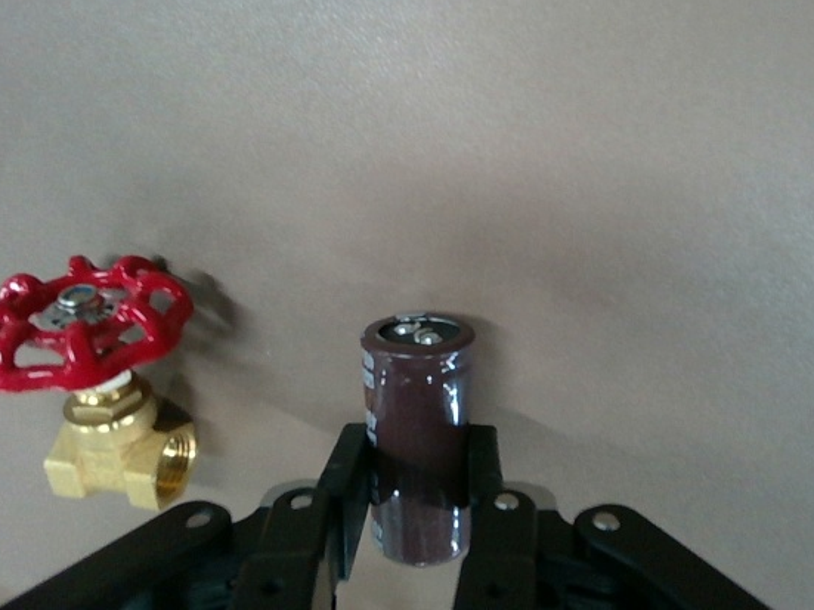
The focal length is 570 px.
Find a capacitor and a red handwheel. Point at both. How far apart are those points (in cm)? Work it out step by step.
Capacitor: pixel (417, 355), depth ~ 13.9 cm
Red handwheel: pixel (113, 321), depth ~ 14.4 cm
Offset across the image ~ 7.8 cm
Depth offset = 14.4 - 13.9 = 0.5 cm
Total distance = sqrt(offset across the image**2 + depth offset**2) = sqrt(7.8**2 + 0.5**2) = 7.8 cm
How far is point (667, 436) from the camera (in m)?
0.171
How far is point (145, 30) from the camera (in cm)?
15.9
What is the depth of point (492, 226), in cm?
16.2
